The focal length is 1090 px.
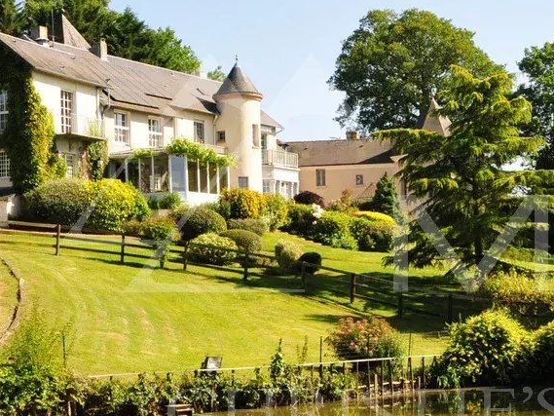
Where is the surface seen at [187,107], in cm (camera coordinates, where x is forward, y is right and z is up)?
(6355, -504, 569)

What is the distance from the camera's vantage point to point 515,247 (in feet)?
140

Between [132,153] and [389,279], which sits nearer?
[389,279]

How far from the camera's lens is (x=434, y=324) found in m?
40.2

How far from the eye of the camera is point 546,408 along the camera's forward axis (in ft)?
92.7

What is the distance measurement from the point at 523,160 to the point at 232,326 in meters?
19.6

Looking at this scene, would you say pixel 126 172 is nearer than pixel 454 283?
No

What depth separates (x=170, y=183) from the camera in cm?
5827

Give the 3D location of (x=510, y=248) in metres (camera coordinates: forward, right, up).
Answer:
(42.27, 9.17, -1.61)

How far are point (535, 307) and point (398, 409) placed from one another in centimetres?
909

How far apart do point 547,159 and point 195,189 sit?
21393 millimetres

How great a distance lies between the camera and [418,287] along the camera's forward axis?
4642 centimetres

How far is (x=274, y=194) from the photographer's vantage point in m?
60.4

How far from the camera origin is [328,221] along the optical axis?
5881cm

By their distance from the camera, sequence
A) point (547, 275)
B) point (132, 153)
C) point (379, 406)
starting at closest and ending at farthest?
point (379, 406) → point (547, 275) → point (132, 153)

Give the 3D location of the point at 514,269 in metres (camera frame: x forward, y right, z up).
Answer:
(41.55, 9.17, -2.37)

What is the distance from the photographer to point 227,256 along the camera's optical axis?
45.6 m

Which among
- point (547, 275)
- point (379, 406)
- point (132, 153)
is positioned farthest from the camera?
point (132, 153)

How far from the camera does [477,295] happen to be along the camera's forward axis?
41.4m

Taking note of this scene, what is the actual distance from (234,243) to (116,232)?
20.1 feet

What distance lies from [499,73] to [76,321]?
2055 centimetres

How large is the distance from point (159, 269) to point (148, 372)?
15246 millimetres
